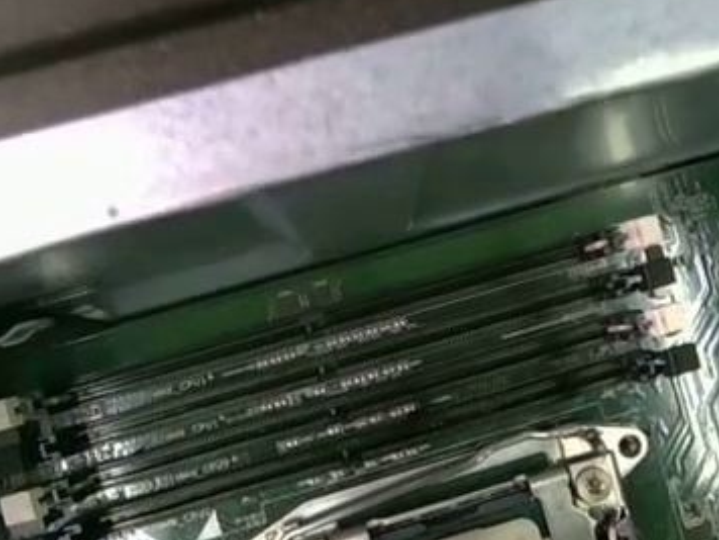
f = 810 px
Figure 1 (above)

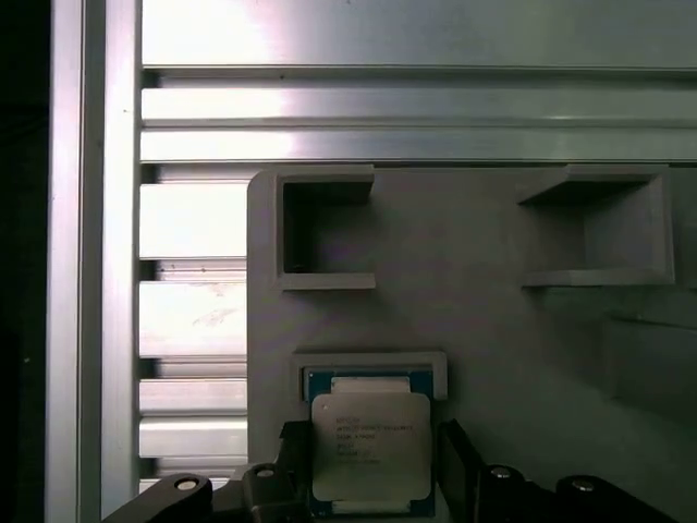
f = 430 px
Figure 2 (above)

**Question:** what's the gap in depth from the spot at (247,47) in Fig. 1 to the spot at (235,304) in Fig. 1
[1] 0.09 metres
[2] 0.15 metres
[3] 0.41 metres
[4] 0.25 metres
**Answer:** [2]

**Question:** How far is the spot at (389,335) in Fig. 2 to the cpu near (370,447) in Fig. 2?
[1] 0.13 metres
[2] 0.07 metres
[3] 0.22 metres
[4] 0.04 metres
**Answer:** [4]

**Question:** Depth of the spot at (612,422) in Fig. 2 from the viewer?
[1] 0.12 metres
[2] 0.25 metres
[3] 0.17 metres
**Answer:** [3]

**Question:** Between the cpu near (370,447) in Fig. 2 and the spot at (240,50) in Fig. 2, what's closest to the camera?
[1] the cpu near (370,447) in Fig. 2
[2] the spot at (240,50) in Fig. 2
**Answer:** [1]

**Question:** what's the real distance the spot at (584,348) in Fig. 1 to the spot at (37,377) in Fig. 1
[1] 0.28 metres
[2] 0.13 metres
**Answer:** [2]

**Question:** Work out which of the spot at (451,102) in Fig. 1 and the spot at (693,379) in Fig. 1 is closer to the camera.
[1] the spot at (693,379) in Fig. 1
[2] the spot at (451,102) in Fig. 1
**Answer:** [2]

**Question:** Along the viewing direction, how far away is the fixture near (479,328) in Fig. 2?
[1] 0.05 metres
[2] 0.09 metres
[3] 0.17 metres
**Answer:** [3]

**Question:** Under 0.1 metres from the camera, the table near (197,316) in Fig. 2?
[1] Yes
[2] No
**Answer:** [2]

